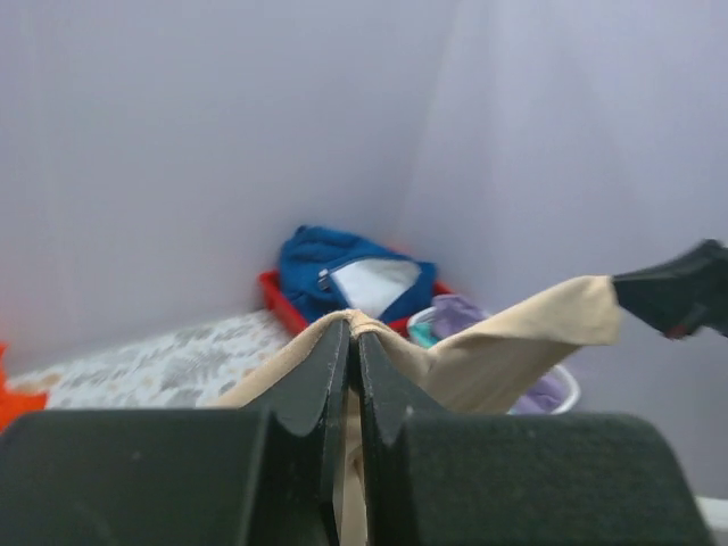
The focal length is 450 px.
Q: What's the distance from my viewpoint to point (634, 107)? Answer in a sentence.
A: Point (634, 107) appears at a camera distance of 78 centimeters.
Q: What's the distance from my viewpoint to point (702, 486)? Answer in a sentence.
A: Point (702, 486) appears at a camera distance of 81 centimeters.
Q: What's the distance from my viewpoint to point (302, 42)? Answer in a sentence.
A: Point (302, 42) appears at a camera distance of 84 centimeters.
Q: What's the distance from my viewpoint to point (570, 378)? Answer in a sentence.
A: Point (570, 378) appears at a camera distance of 94 centimeters.
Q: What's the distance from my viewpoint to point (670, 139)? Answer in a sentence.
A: Point (670, 139) appears at a camera distance of 75 centimeters.
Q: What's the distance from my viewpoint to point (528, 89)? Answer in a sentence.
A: Point (528, 89) appears at a camera distance of 92 centimeters.
